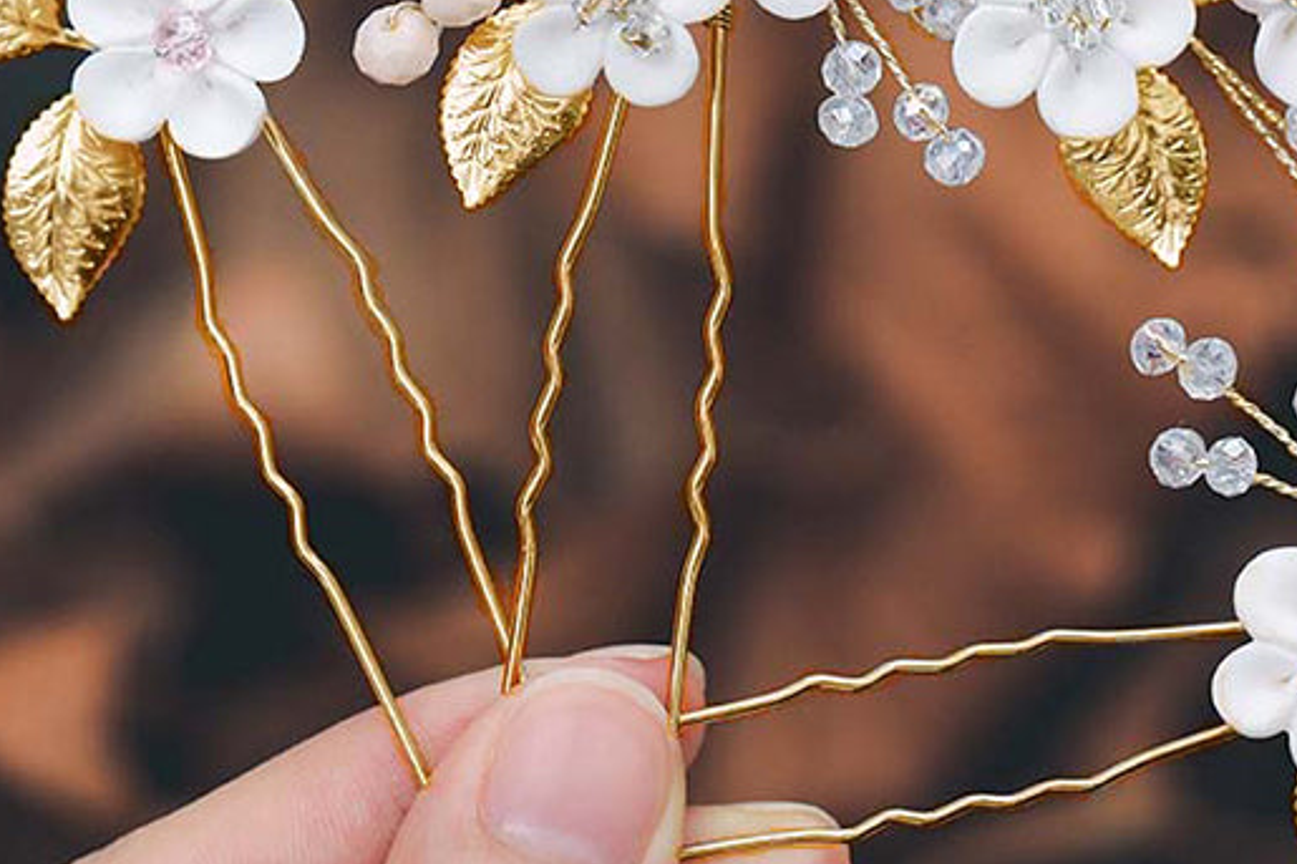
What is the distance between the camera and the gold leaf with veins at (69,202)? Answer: approx. 22.3 cm
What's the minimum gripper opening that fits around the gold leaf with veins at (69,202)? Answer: approx. 1.0 cm
